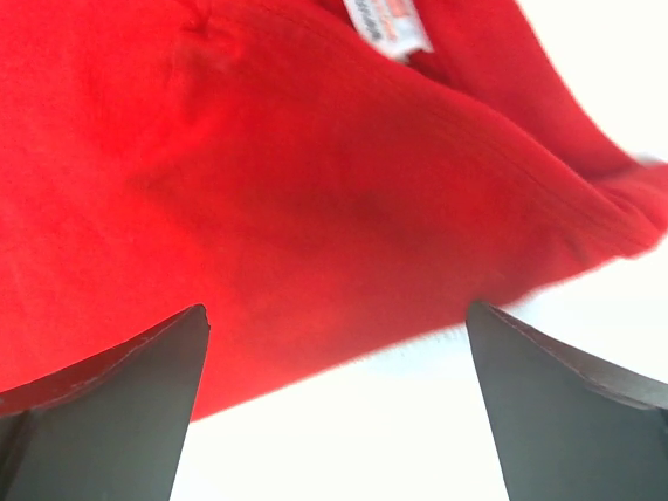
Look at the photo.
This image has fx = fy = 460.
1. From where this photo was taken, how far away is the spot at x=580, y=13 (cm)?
12.2
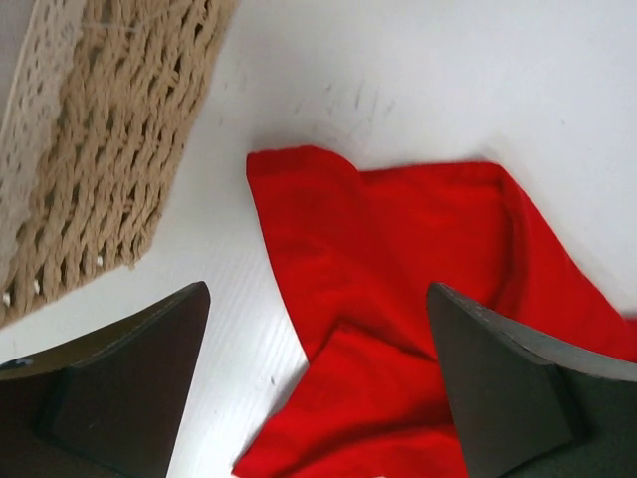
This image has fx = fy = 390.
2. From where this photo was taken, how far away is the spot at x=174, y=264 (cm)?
26.5
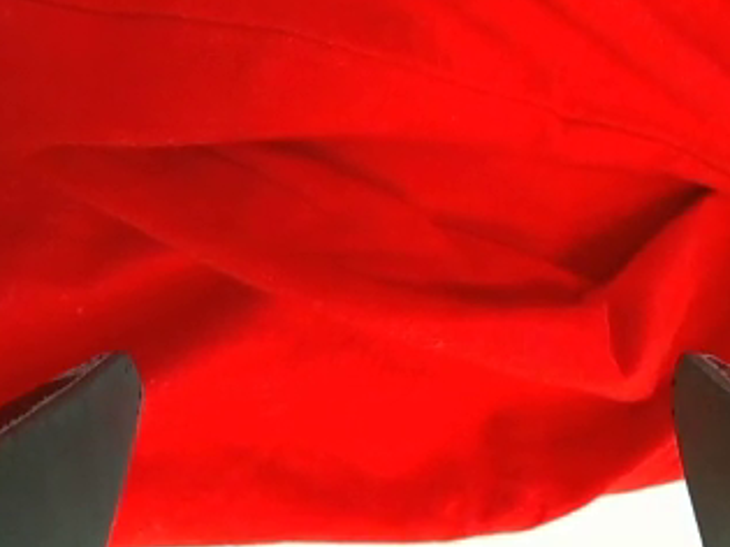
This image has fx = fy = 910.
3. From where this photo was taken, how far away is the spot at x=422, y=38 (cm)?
19.9
